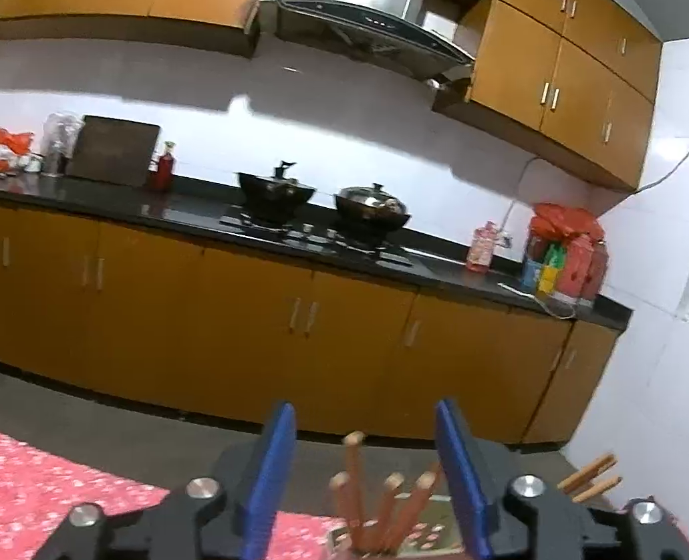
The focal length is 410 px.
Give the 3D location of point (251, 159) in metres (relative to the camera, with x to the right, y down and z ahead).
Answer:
(-0.423, -0.550, 1.782)

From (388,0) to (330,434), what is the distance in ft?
5.94

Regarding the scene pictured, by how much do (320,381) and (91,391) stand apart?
3.109ft

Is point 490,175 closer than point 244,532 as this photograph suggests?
No

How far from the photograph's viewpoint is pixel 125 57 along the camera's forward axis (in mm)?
1541

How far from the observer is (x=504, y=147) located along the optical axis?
197.5cm

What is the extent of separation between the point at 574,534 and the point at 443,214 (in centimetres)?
203.3

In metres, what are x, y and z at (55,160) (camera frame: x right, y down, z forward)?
(-1.343, -0.577, 1.508)

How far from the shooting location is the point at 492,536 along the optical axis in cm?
6.8

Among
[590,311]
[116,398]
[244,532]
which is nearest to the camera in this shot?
[244,532]

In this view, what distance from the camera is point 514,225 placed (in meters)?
2.09

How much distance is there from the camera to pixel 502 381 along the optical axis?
64.98 inches

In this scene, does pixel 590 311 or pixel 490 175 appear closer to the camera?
pixel 590 311

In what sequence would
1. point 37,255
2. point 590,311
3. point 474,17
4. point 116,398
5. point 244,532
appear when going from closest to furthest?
point 244,532, point 37,255, point 116,398, point 474,17, point 590,311

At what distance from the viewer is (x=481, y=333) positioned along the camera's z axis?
1.56 meters

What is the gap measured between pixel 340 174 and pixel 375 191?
0.32m

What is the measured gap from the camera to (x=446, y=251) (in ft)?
6.71

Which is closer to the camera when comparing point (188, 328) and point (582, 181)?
point (188, 328)

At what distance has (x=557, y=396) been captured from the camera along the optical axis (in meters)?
1.74

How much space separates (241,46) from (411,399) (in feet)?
5.39

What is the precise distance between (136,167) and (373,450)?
1.62m

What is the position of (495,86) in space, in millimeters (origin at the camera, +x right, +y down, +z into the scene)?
(621, -828, 1515)

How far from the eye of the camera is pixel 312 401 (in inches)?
59.83
